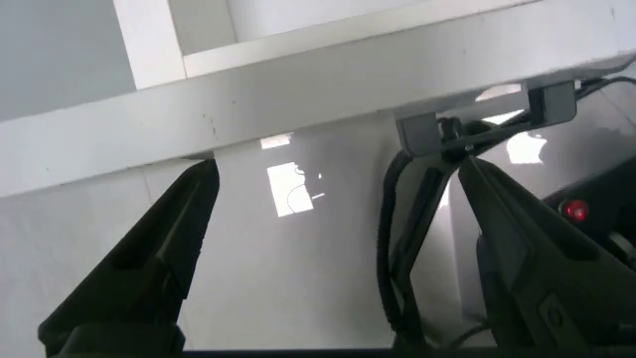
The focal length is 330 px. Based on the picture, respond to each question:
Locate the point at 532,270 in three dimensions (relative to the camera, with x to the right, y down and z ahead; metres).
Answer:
(0.057, 0.023, 0.085)

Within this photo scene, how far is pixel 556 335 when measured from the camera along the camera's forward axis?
0.257 ft

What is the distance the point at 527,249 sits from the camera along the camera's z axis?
0.086 meters

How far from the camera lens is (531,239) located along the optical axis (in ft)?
0.282

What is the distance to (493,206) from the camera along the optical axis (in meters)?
0.104

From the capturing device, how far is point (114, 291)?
0.241 feet

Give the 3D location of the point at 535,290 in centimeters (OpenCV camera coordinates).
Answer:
(5.8, 2.8, 8.5)

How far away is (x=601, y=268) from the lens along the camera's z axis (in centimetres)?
7.6

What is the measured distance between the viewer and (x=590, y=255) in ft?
0.267

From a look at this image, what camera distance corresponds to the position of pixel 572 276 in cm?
7.4

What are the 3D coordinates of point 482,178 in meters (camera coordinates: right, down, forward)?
(0.057, -0.003, 0.111)

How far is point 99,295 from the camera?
0.072 metres
